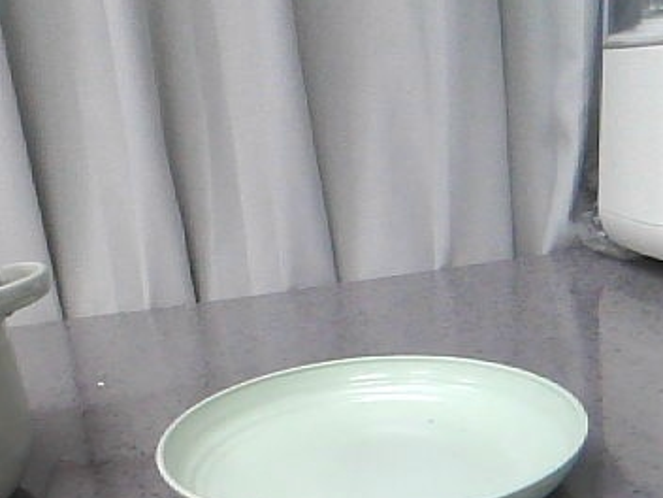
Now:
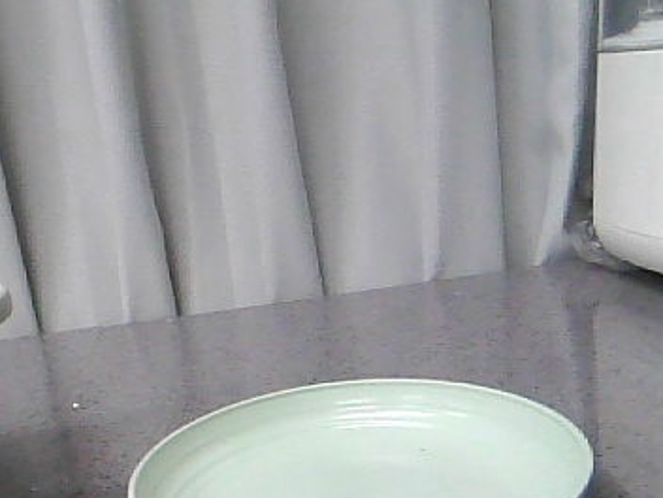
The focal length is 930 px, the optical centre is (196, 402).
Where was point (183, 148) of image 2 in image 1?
[202, 140]
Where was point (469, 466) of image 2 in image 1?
[474, 435]
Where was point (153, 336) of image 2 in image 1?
[173, 321]
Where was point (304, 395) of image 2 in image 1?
[319, 371]
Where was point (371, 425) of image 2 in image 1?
[383, 398]
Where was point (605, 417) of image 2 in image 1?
[604, 391]
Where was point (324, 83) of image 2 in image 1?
[339, 78]
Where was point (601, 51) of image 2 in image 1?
[606, 47]
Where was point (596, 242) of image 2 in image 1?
[601, 231]
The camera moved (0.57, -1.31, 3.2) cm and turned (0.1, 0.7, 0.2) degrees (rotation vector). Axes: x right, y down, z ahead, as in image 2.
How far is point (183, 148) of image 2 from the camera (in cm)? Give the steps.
In image 1: (202, 140)
Lens distortion: small
Without the rotation = (202, 140) rotated by (-0.1, -0.7, -0.2) degrees = (190, 142)
Disparity in x = 190 - 183 = 7 px, too small to triangulate
Estimated depth ≈ 78.6 cm
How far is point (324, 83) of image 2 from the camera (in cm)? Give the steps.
In image 1: (339, 78)
Lens distortion: small
Without the rotation = (339, 78) rotated by (-0.1, -0.7, -0.2) degrees = (326, 80)
Disparity in y = 80 - 83 = -3 px, too small to triangulate
Estimated depth ≈ 76.1 cm
